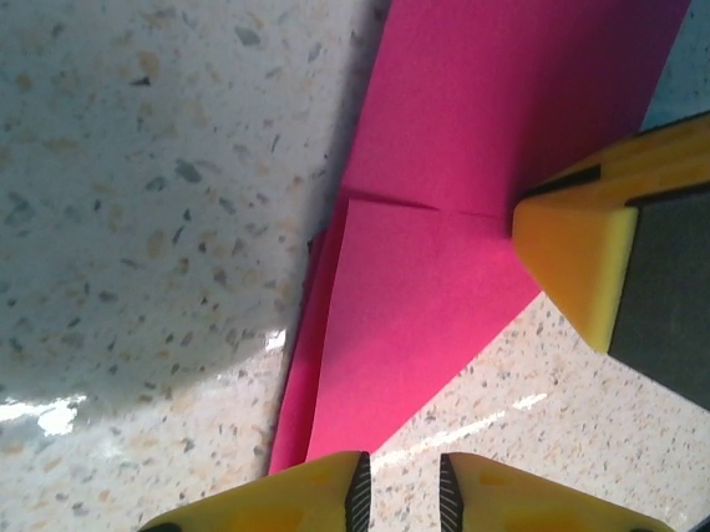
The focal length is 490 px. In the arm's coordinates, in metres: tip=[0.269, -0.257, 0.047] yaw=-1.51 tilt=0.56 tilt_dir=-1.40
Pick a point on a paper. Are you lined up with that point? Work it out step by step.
Paper: pixel (493, 91)
Spot straight below the gripper: (327, 382)
Offset right in the picture ≈ 0.047 m
Offset up in the picture ≈ 0.067 m
Picture right, in the arm's axes = (cos(yaw), sin(yaw)) = (cos(-1.51), sin(-1.51)) = (0.061, -0.998)
Picture up, in the arm's axes = (-sin(yaw), cos(yaw)) = (0.998, 0.061)
Move = offset right · picture right + offset up · picture up = 0.047 · (0.061, -0.998) + 0.067 · (0.998, 0.061) = (0.070, -0.043) m
Goal = tip + move = (0.269, -0.257) + (0.070, -0.043) = (0.339, -0.300) m
Length of the move = √(0.070² + (-0.043)²) = 0.082 m
Lined up (within 0.02 m)? 0.082 ≥ 0.02, so no
